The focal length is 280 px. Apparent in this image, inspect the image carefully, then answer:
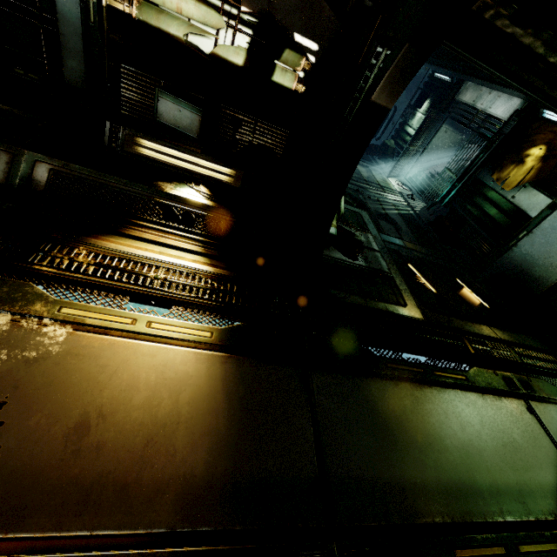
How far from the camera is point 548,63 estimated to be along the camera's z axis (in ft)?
11.5

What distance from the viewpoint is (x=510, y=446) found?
3.41 m

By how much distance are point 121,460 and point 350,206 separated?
6.59m

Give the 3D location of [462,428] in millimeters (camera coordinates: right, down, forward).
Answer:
(2202, 1796, 3332)

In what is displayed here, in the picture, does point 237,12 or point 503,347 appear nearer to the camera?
point 237,12

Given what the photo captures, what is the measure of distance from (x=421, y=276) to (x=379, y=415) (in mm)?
4395

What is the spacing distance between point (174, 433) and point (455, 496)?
274 centimetres

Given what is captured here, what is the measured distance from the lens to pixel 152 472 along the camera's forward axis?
6.57 feet

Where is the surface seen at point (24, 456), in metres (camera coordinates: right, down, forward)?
(-1.66, 1.17, 1.82)

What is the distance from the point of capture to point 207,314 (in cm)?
322

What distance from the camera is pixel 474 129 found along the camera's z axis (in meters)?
10.6

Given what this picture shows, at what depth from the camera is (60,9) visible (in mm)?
3775

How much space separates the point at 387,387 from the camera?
335 centimetres

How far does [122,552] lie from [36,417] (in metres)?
1.07

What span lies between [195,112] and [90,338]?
317 cm

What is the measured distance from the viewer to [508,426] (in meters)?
3.64

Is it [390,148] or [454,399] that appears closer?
[454,399]

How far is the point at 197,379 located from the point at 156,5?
5022mm

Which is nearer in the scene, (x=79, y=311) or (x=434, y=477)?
(x=79, y=311)

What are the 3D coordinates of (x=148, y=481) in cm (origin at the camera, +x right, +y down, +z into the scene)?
(-92, 143, 196)

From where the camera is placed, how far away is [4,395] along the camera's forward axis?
200cm

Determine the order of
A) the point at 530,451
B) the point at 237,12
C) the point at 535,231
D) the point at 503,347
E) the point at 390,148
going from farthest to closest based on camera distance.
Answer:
the point at 390,148 > the point at 535,231 > the point at 503,347 > the point at 237,12 > the point at 530,451

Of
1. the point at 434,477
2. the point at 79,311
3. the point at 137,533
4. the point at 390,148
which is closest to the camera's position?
the point at 137,533
